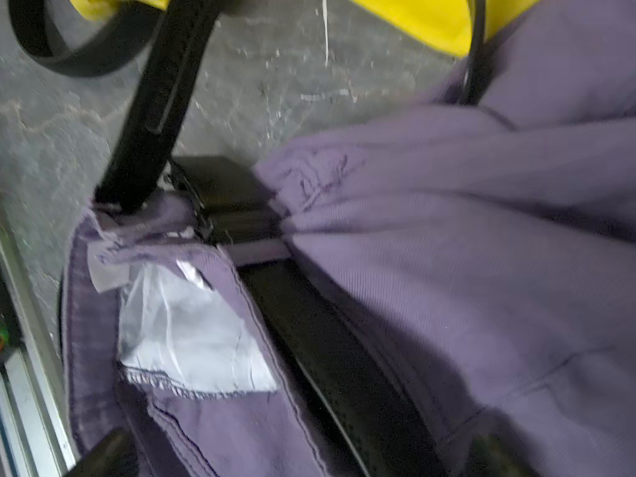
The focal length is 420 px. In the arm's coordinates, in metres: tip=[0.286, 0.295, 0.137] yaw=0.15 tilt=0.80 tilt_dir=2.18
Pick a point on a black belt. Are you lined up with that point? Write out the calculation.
Black belt: at (368, 428)
Spot straight below the gripper: (377, 405)
Gap right in the image ≈ -0.002 m
Gap up in the image ≈ -0.007 m
Image right, in the arm's axes = (cos(yaw), sin(yaw)) = (cos(0.15), sin(0.15)) = (0.989, 0.149)
Image up, in the arm's axes = (-sin(yaw), cos(yaw)) = (-0.149, 0.989)
Move = gap right * image right + gap up * image up = -0.002 * (0.989, 0.149) + (-0.007) * (-0.149, 0.989) = (-0.001, -0.007) m
Target = tip + move = (0.286, 0.295) + (-0.001, -0.007) = (0.285, 0.288) m
Distance to move = sqrt((-0.001)^2 + (-0.007)^2) = 0.007 m
Lined up (within 0.02 m)? 0.007 < 0.02, so yes
